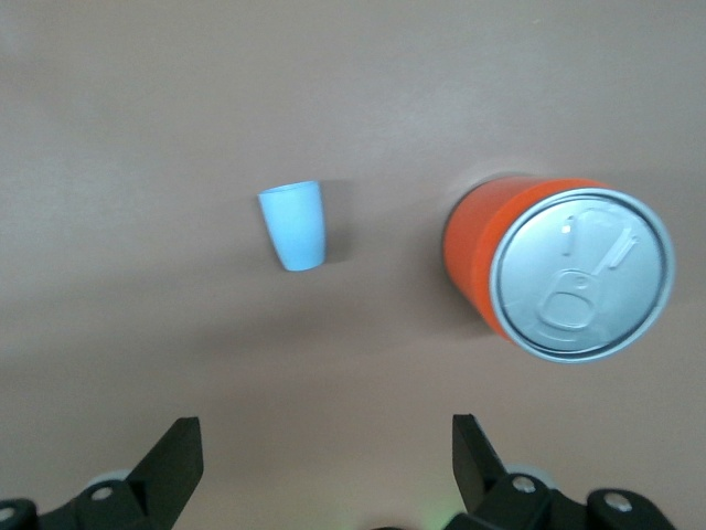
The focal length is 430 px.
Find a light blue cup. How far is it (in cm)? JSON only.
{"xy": [292, 207], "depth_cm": 52.0}
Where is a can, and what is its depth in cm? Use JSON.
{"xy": [563, 262], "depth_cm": 39.8}
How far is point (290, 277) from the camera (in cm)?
60.6
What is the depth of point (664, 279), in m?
0.40
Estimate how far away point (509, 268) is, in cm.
40.1
